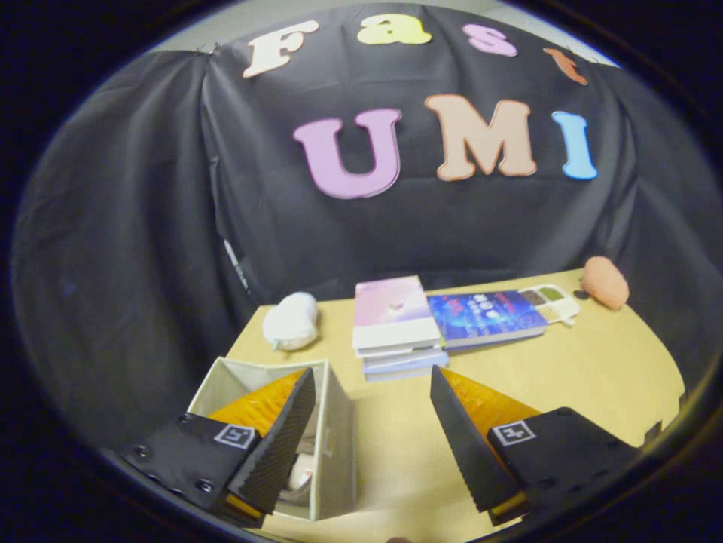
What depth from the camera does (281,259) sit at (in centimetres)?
85.4

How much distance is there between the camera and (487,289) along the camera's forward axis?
652mm

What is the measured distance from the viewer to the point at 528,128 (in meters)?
0.515

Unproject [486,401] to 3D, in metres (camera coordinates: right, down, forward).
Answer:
(0.057, 0.069, 0.089)

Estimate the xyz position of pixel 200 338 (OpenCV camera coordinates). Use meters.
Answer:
(-0.526, 0.241, 0.650)

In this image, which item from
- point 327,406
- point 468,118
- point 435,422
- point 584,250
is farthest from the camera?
point 584,250

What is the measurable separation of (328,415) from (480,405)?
21.9cm

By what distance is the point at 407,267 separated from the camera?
2.715ft

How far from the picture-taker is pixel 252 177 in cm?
71.4

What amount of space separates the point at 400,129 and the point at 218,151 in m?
0.606

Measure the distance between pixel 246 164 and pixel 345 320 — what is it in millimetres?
656

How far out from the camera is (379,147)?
63.4 centimetres

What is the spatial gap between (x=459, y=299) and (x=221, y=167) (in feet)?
2.888

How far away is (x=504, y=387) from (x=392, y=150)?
729 millimetres

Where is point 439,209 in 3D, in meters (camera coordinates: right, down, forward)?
(0.235, -0.221, 0.709)

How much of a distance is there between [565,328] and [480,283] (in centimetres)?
40.3

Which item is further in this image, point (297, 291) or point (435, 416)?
point (297, 291)

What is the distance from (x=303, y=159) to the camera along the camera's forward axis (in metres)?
0.675

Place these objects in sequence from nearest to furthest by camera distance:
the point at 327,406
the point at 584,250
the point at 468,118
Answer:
the point at 327,406 → the point at 468,118 → the point at 584,250

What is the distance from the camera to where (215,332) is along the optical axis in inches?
28.47

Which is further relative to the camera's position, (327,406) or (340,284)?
(340,284)

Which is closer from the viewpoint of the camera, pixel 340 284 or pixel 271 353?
pixel 271 353

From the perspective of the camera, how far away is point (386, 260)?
825 millimetres
